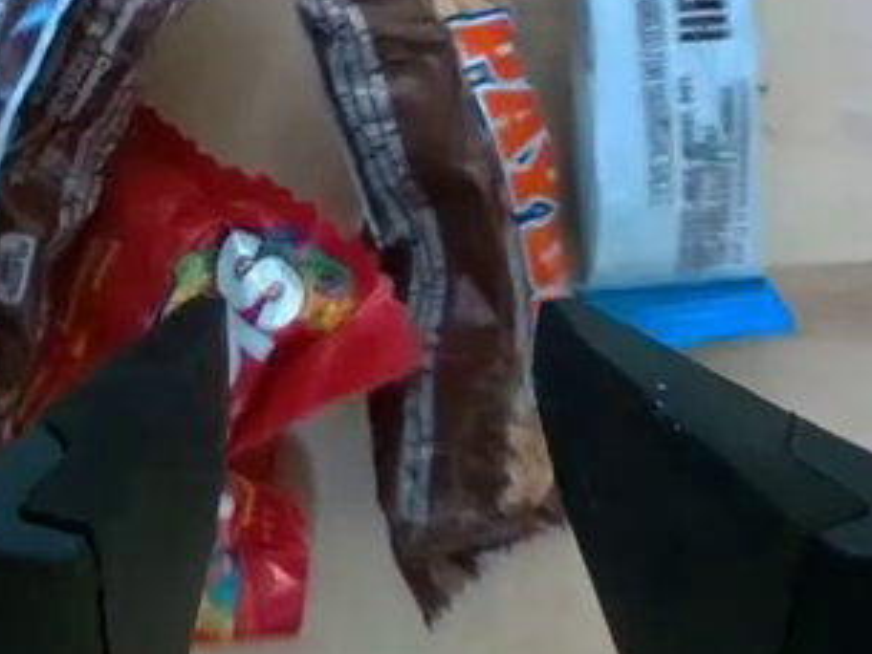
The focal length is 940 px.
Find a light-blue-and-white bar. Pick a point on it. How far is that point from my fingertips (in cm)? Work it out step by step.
Where the fingertips would meet: pixel (409, 349), depth ≈ 10.9 cm
Light-blue-and-white bar: pixel (652, 24), depth ≈ 12.8 cm
Ahead = object depth - fingertip depth = 12.8 - 10.9 = 1.9 cm
Right of the fingertips ≈ 3.6 cm
Down from the fingertips ≈ -4.1 cm
Total distance = √(ahead² + right² + down²) = √(1.9² + 3.6² + (-4.1)²) = 5.8 cm
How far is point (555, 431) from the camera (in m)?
0.099
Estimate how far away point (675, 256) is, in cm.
13.2
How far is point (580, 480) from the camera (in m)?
0.093
